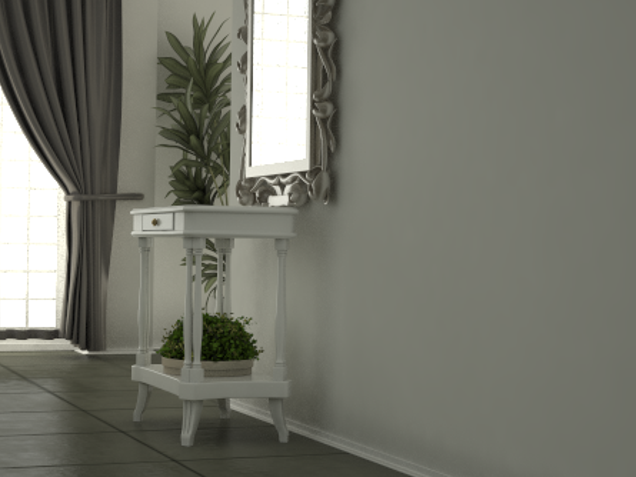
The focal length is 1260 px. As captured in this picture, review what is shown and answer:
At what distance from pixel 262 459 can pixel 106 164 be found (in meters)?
3.71

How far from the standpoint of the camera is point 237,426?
4.68m

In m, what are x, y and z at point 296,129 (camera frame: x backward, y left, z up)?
(-4.50, 0.08, 0.39)

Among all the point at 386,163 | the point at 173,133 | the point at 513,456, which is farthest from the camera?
the point at 173,133

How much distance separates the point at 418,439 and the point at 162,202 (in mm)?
4457

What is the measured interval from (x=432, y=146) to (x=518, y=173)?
1.51 feet

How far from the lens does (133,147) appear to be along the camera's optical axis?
7597 mm

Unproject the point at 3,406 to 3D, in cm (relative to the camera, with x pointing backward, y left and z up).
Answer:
(-505, 128, -68)

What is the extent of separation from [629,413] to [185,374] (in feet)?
5.67

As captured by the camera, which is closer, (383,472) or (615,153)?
(615,153)

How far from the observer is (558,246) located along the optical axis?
3173 millimetres

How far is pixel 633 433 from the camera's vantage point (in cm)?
290

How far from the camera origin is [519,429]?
3.31m

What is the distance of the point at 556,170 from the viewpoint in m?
3.18

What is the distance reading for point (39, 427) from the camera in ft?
14.8

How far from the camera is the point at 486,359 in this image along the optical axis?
3460 millimetres

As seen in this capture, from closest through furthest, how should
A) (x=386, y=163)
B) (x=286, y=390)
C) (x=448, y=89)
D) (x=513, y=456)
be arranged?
(x=513, y=456)
(x=448, y=89)
(x=386, y=163)
(x=286, y=390)

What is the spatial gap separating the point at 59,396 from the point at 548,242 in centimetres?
287

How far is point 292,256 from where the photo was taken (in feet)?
15.4

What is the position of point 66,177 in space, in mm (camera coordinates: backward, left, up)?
(-7110, 1435, 347)

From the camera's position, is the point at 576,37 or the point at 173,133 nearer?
the point at 576,37

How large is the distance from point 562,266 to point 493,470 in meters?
0.62

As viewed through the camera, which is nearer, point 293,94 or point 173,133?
point 293,94
